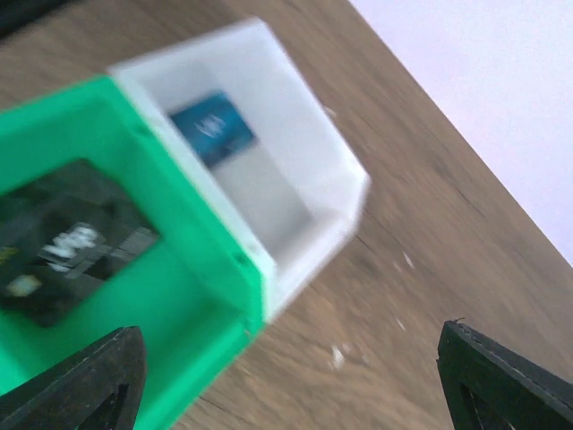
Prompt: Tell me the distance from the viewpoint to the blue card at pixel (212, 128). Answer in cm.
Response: Its depth is about 29.2 centimeters.

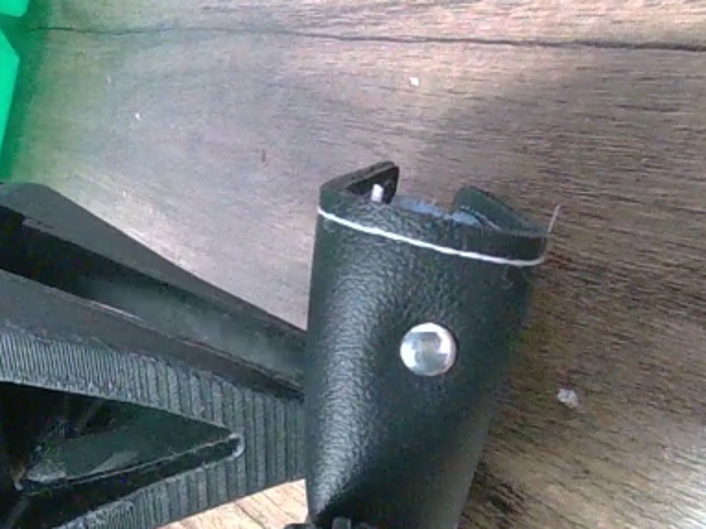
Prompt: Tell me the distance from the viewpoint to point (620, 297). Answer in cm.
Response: Its depth is about 13.0 centimeters.

